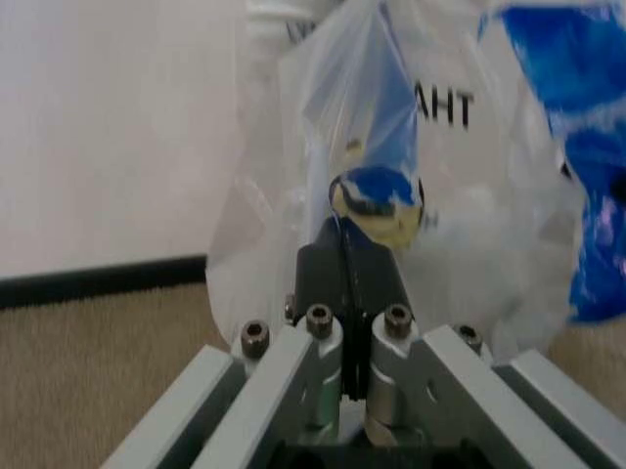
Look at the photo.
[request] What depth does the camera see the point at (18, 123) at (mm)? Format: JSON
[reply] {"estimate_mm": 392}
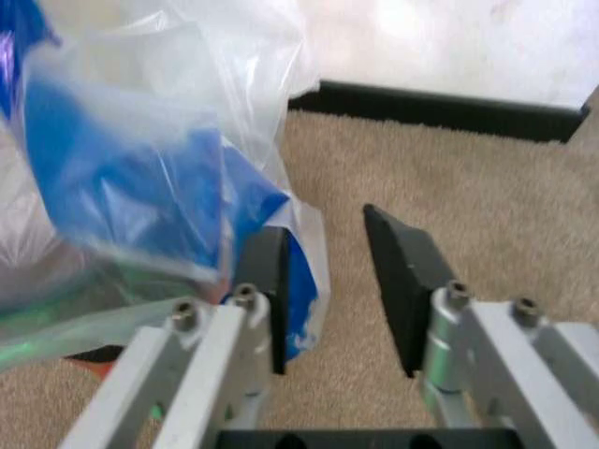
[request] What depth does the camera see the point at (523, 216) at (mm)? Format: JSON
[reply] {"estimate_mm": 447}
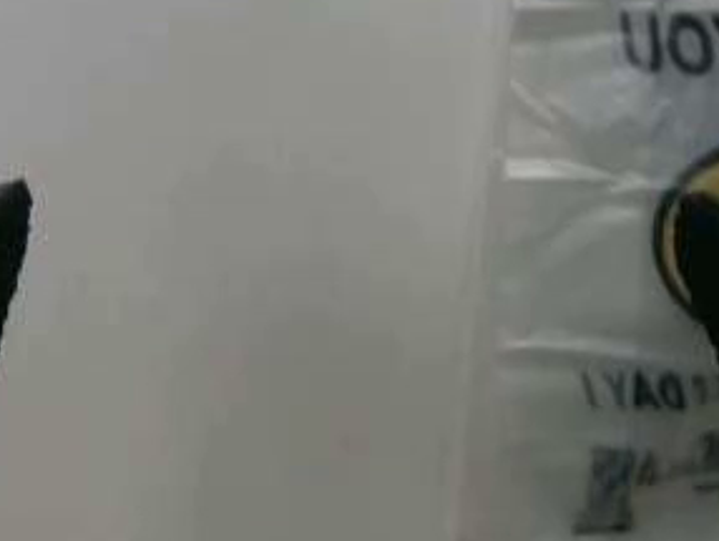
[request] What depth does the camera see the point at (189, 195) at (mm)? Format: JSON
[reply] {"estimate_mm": 467}
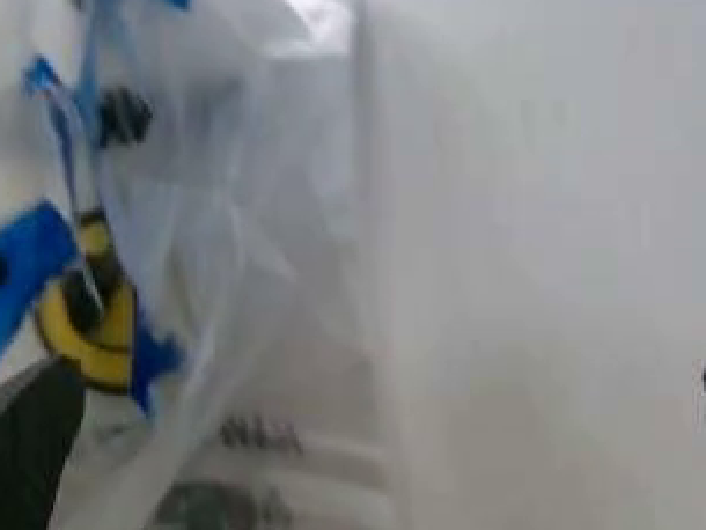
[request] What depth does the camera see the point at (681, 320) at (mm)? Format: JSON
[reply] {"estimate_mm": 437}
